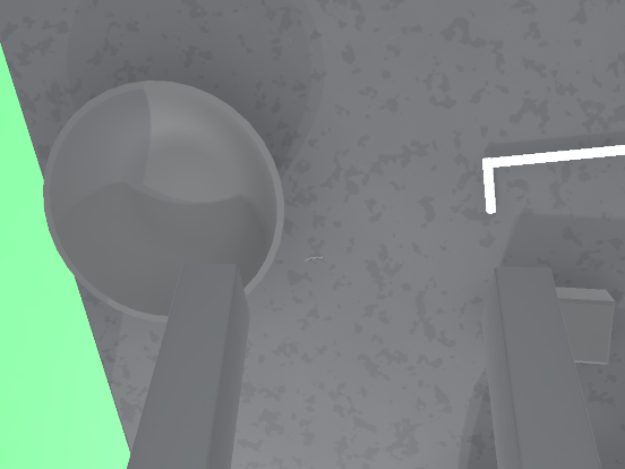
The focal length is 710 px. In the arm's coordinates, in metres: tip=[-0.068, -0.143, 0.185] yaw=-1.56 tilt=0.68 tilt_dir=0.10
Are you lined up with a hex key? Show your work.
Hex key: pixel (541, 159)
Where the gripper would land, going straight down: (398, 151)
Offset right in the image ≈ 0.061 m
Offset up in the image ≈ -0.002 m
Image right, in the arm's axes = (cos(yaw), sin(yaw)) = (cos(-1.56), sin(-1.56)) = (0.011, -1.000)
Image up, in the arm's axes = (-sin(yaw), cos(yaw)) = (1.000, 0.011)
Move = offset right × image right + offset up × image up = 0.061 × (0.011, -1.000) + (-0.002) × (1.000, 0.011) = (-0.001, -0.061) m
Goal = tip + move = (-0.068, -0.143) + (-0.001, -0.061) = (-0.069, -0.204) m
Distance to move = √((-0.001)² + (-0.061)²) = 0.061 m
Lined up (within 0.02 m)? 0.061 ≥ 0.02, so no
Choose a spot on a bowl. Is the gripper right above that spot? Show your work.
Bowl: pixel (160, 194)
Where the gripper would land, going straight down: (398, 151)
Offset right in the image ≈ -0.106 m
Offset up in the image ≈ -0.020 m
Image right, in the arm's axes = (cos(yaw), sin(yaw)) = (cos(-1.56), sin(-1.56)) = (0.011, -1.000)
Image up, in the arm's axes = (-sin(yaw), cos(yaw)) = (1.000, 0.011)
Move = offset right × image right + offset up × image up = -0.106 × (0.011, -1.000) + (-0.020) × (1.000, 0.011) = (-0.021, 0.106) m
Goal = tip + move = (-0.068, -0.143) + (-0.021, 0.106) = (-0.089, -0.037) m
Distance to move = √((-0.021)² + 0.106²) = 0.108 m
Lined up (within 0.02 m)? 0.108 ≥ 0.02, so no
